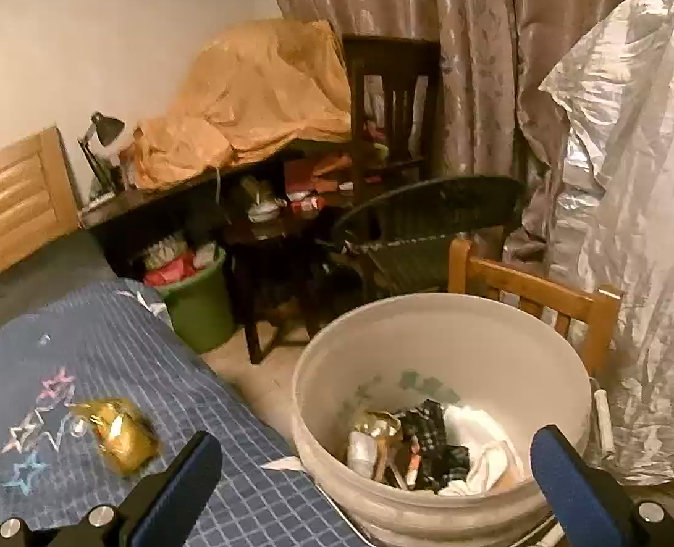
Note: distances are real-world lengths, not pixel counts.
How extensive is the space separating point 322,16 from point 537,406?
1763mm

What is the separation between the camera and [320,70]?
137.3 centimetres

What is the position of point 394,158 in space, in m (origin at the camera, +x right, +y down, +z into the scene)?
(0.187, -0.398, 1.252)

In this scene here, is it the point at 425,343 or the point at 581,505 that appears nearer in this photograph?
the point at 581,505

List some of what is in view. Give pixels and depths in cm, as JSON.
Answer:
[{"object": "white bucket", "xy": [497, 329], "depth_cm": 36.3}]

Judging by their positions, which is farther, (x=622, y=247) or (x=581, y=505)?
(x=622, y=247)

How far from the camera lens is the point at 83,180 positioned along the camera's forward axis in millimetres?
1486

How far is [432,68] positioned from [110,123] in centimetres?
120.5

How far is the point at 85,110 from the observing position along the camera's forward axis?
1.40 meters

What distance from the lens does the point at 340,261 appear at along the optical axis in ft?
4.93

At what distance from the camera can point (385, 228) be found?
0.81 meters

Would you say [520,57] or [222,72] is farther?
[222,72]

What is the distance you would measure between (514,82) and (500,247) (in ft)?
1.80

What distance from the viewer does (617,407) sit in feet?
1.43

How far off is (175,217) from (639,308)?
53.12 inches

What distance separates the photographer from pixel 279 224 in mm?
1066

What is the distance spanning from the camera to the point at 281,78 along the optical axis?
4.294 feet

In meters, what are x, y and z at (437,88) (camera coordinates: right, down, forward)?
(0.317, -0.640, 1.154)
